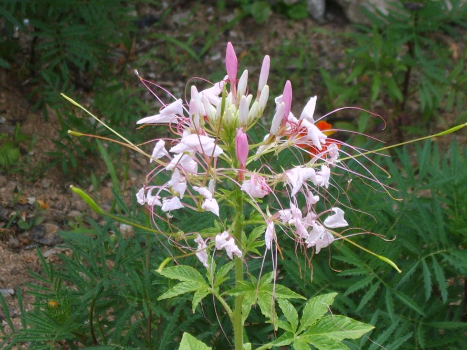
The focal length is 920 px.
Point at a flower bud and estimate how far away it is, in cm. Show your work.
Position in the image: (231, 65)
Edges: (229, 41), (233, 90)
Apparent size = √((233 - 229)² + (90 - 41)²) = 49 px
Physical size ≈ 3.3 cm
Distance from the camera = focal length · physical size / apparent size = 920 · 3.3 / 49 = 62.0 cm
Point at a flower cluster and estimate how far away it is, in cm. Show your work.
Position in the image: (245, 163)
Edges: (138, 121), (342, 211)
Apparent size = √((342 - 138)² + (211 - 121)²) = 223 px
Physical size ≈ 14.8 cm
Distance from the camera = focal length · physical size / apparent size = 920 · 14.8 / 223 = 61.1 cm
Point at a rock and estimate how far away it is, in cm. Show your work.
Position in the image: (45, 235)
Edges: (29, 232), (63, 240)
Apparent size = √((63 - 29)² + (240 - 232)²) = 35 px
Physical size ≈ 4.1 cm
Distance from the camera = focal length · physical size / apparent size = 920 · 4.1 / 35 = 107.8 cm
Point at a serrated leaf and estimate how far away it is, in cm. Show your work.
Position in the image: (338, 328)
Edges: (308, 328), (374, 327)
Apparent size = √((374 - 308)² + (328 - 327)²) = 66 px
Physical size ≈ 4.6 cm
Distance from the camera = focal length · physical size / apparent size = 920 · 4.6 / 66 = 64.1 cm
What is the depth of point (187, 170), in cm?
60.2
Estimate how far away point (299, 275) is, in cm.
83.8
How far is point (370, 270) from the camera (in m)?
0.833
